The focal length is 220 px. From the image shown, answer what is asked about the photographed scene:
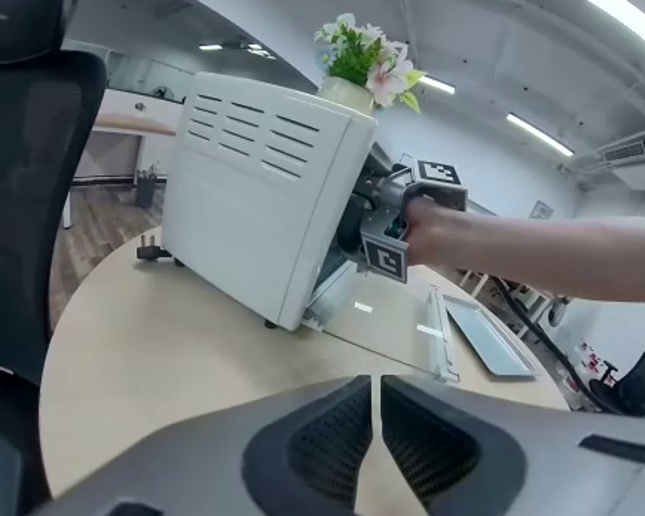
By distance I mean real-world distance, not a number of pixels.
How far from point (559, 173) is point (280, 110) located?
565.5 cm

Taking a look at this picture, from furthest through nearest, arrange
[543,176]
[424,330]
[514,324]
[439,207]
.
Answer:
[543,176], [514,324], [424,330], [439,207]

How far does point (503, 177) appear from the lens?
3.454 m

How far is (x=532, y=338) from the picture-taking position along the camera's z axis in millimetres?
2186

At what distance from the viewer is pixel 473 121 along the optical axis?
3.509 m

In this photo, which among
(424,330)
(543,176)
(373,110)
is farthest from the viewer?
(543,176)

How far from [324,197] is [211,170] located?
14.6 cm

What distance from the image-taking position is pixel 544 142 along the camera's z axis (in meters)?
2.620

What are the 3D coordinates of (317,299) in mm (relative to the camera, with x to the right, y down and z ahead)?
(-9, 62, 337)

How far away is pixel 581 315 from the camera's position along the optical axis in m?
1.802

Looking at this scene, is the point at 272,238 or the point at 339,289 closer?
the point at 272,238

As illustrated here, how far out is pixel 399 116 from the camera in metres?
4.247

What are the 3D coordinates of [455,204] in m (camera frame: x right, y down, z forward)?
(0.156, -0.067, 0.232)

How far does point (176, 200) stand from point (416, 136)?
509.2 cm

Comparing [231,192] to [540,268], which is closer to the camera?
[540,268]

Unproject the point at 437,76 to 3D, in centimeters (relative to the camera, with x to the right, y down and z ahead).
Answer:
(188.9, -340.0, 310.6)

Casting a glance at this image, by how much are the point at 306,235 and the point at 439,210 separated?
14.6 centimetres

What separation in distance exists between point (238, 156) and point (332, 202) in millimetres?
118

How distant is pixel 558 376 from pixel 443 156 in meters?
4.383

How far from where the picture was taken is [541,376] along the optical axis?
345 mm

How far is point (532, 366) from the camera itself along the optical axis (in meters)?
0.353

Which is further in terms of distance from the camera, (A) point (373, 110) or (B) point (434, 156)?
(B) point (434, 156)

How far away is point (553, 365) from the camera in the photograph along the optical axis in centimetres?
173.1
